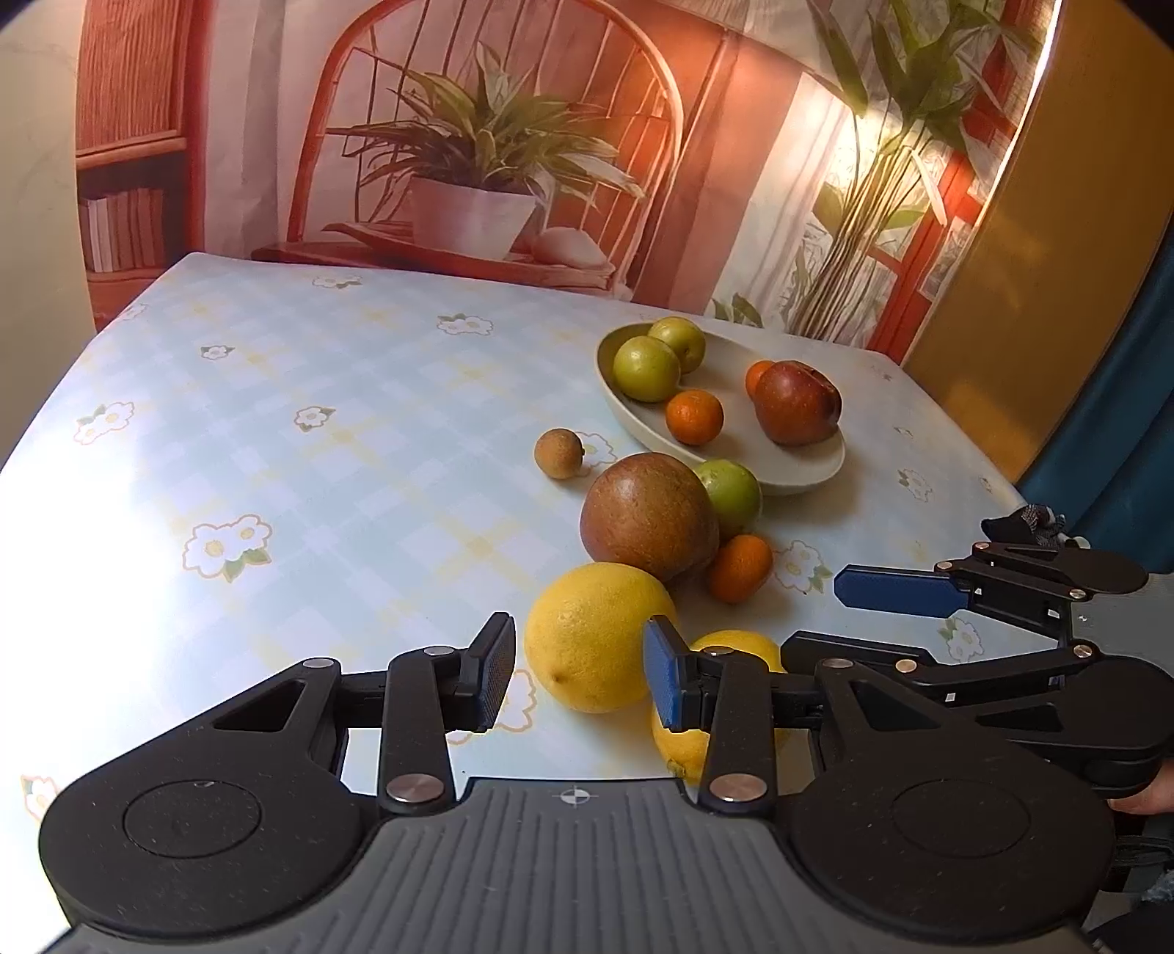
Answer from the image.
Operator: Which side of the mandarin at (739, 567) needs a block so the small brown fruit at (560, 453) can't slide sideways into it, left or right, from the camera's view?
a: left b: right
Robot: a
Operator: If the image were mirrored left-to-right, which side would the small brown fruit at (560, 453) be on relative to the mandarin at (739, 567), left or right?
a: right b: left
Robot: a
